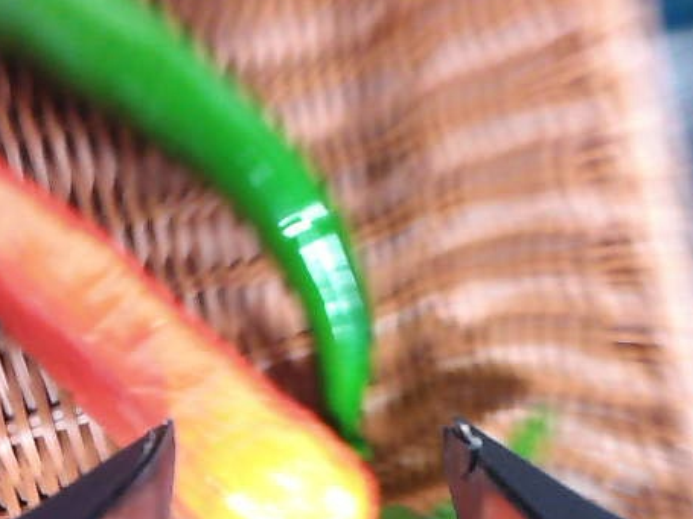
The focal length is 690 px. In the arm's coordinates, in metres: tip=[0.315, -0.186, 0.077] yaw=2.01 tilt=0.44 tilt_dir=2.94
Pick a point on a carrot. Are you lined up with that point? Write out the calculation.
Carrot: pixel (102, 318)
Going straight down, the gripper lands at: (292, 428)
Gap right in the picture ~ -0.039 m
Gap up in the picture ~ 0.025 m
Picture right, in the arm's axes = (cos(yaw), sin(yaw)) = (cos(2.01), sin(2.01)) = (-0.425, 0.905)
Picture up, in the arm's axes = (-sin(yaw), cos(yaw)) = (-0.905, -0.425)
Move = gap right * picture right + gap up * picture up = -0.039 * (-0.425, 0.905) + 0.025 * (-0.905, -0.425) = (-0.006, -0.046) m
Goal = tip + move = (0.315, -0.186) + (-0.006, -0.046) = (0.309, -0.232) m
Distance to move = sqrt((-0.006)**2 + (-0.046)**2) = 0.046 m
Lined up (within 0.02 m)? 0.046 >= 0.02, so no
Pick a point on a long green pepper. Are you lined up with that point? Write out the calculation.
Long green pepper: pixel (224, 149)
Going straight down, the gripper lands at: (292, 428)
Gap right in the picture ~ -0.013 m
Gap up in the picture ~ 0.062 m
Picture right, in the arm's axes = (cos(yaw), sin(yaw)) = (cos(2.01), sin(2.01)) = (-0.425, 0.905)
Picture up, in the arm's axes = (-sin(yaw), cos(yaw)) = (-0.905, -0.425)
Move = gap right * picture right + gap up * picture up = -0.013 * (-0.425, 0.905) + 0.062 * (-0.905, -0.425) = (-0.051, -0.038) m
Goal = tip + move = (0.315, -0.186) + (-0.051, -0.038) = (0.264, -0.224) m
Distance to move = sqrt((-0.051)**2 + (-0.038)**2) = 0.064 m
Lined up (within 0.02 m)? 0.064 >= 0.02, so no
